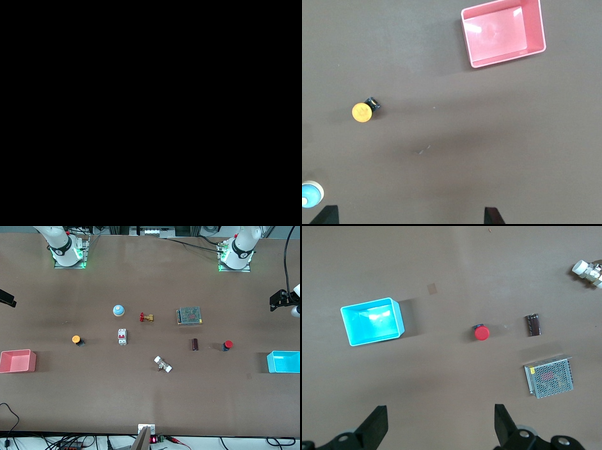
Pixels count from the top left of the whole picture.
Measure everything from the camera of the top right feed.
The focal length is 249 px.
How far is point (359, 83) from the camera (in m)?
0.55
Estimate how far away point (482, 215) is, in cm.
63.1
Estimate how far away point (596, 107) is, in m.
0.56
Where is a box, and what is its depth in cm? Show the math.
Position in the image: (503, 28)
Edges: (465, 40), (541, 21)
Size in the image = √((541 - 465)² + (40 - 21)²) = 78 px
Actual size ≈ 15.1 cm
Distance = focal length · actual size / size in the image = 249 · 15.1 / 78 = 48.2 cm
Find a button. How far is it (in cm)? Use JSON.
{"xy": [362, 110], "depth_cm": 48.7}
